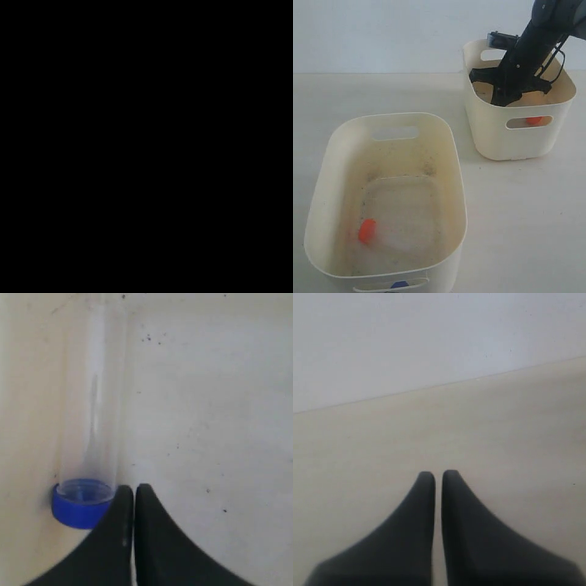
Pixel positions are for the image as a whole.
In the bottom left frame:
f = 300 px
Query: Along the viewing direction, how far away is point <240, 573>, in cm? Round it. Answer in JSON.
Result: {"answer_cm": 16}
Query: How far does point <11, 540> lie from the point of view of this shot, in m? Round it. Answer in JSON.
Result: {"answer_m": 0.14}
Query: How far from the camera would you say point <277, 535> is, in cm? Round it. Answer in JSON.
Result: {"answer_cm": 15}
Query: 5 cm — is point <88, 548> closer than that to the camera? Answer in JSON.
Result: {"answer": false}
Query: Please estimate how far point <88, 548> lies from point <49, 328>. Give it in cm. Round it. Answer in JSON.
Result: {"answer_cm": 10}
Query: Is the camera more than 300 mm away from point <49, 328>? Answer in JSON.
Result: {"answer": false}
